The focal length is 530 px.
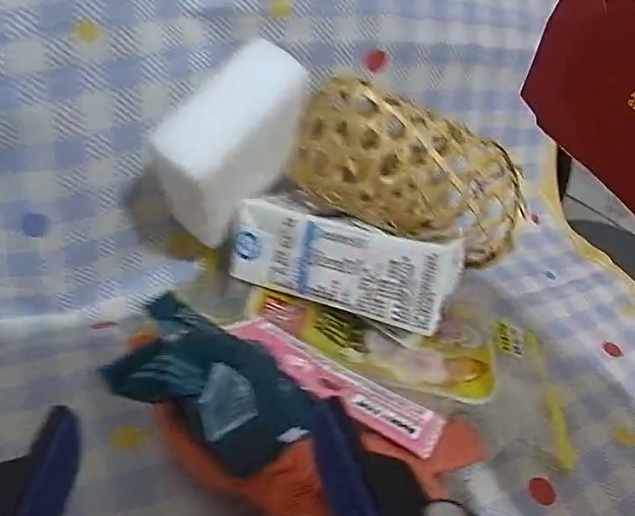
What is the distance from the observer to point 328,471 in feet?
0.333

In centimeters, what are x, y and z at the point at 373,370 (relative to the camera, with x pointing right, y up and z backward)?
(2.6, -4.9, -22.9)

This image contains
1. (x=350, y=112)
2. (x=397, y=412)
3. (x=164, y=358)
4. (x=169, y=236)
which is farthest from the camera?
(x=169, y=236)

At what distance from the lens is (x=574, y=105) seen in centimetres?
21.3

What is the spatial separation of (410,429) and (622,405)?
6.74 inches

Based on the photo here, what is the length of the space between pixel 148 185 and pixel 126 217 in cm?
2.1

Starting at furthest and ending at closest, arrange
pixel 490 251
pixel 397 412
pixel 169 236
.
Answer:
pixel 490 251 > pixel 169 236 > pixel 397 412

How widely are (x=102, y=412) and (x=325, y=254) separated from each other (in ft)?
0.396

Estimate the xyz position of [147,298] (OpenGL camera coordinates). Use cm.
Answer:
(-9.7, -2.3, -29.3)

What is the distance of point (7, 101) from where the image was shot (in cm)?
19.4

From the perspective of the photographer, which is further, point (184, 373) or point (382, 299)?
point (382, 299)

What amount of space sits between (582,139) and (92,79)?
22.2 centimetres

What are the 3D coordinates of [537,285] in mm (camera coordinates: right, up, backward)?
(160, -17, -357)

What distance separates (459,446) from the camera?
189 mm

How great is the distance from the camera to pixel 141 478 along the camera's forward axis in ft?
0.582

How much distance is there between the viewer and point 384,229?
0.928 ft

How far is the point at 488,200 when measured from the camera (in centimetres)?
29.5

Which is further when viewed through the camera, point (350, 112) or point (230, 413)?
point (350, 112)

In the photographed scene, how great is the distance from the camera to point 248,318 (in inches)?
9.04

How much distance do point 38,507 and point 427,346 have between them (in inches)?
7.96

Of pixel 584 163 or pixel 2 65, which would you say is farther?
pixel 584 163

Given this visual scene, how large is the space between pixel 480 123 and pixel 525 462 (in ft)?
0.838

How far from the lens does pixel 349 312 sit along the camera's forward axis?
25.8 cm
